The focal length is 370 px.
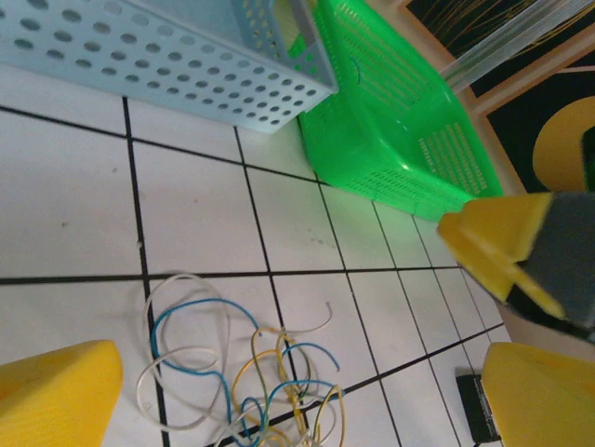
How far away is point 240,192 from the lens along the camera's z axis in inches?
12.01

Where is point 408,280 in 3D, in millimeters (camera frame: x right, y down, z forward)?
(135, 66, 441)

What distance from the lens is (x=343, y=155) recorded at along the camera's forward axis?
0.36m

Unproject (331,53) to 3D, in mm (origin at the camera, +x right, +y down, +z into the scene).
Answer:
(33, -158, 337)

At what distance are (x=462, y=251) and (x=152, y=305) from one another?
7.69 inches

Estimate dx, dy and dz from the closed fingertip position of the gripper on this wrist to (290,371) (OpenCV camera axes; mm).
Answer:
(-5, 70, 170)

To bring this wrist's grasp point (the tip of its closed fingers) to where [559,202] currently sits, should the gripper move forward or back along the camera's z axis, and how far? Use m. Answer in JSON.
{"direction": "forward", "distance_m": 0.062}

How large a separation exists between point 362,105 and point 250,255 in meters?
0.15

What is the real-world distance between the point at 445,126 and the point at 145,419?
2.017ft

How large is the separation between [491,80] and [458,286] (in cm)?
44.1

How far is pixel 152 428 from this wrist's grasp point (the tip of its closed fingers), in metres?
0.14

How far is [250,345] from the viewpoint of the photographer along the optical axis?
250mm

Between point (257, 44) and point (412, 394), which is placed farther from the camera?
point (257, 44)

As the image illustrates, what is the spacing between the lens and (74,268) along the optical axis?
19.4cm

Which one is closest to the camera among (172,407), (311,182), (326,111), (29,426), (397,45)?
(29,426)

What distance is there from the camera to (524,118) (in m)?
0.68

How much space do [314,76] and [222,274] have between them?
0.20 m

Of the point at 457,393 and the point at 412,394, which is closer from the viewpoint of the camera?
the point at 412,394

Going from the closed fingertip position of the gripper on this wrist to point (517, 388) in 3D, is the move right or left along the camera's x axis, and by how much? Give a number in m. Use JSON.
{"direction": "right", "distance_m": 0.048}

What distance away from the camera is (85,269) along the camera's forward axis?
0.647 ft

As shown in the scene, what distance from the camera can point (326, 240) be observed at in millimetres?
361

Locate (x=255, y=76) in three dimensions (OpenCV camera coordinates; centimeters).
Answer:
(-3.0, -11.1, 27.4)

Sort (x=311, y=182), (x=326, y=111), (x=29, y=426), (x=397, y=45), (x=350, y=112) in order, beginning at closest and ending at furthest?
(x=29, y=426) → (x=350, y=112) → (x=326, y=111) → (x=311, y=182) → (x=397, y=45)

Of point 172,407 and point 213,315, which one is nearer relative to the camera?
point 172,407

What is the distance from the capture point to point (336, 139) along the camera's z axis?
35.4 centimetres

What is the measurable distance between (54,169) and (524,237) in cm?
24.5

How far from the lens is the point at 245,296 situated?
0.26 meters
